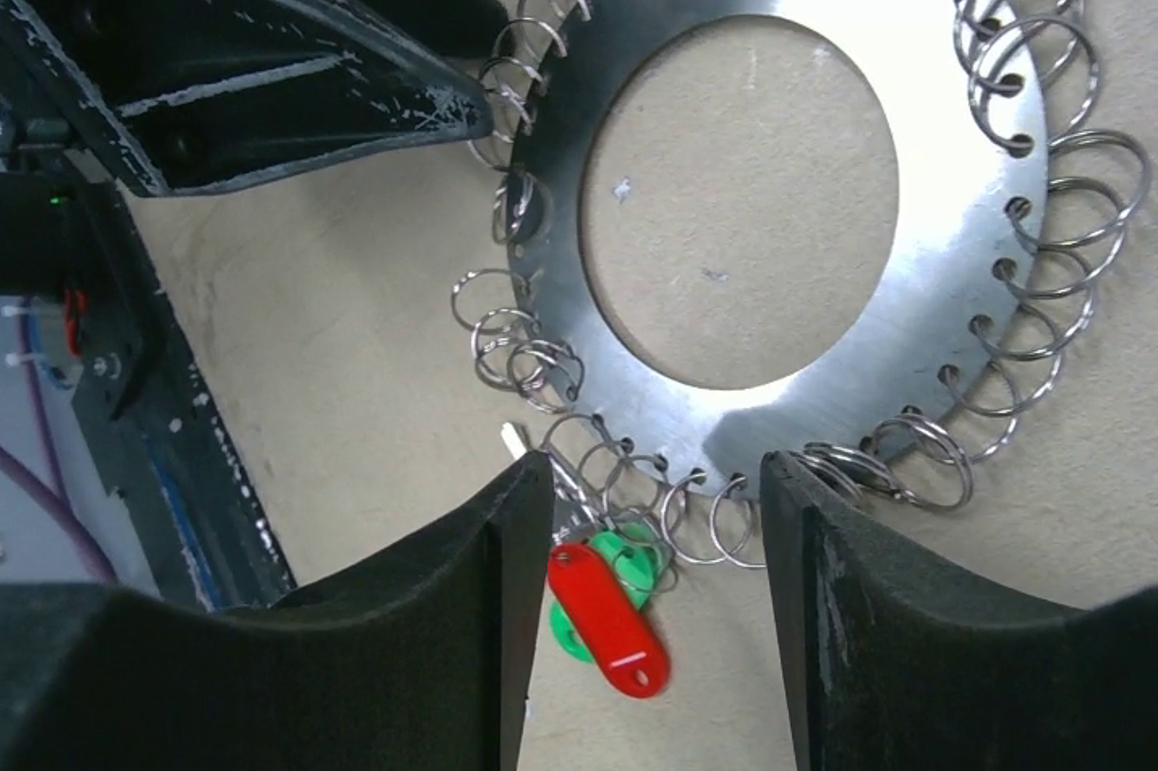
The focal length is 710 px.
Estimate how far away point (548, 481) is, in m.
0.14
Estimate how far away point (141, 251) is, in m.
0.35
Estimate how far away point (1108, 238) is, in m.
0.13
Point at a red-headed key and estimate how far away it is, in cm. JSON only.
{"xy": [619, 640], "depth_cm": 19.3}
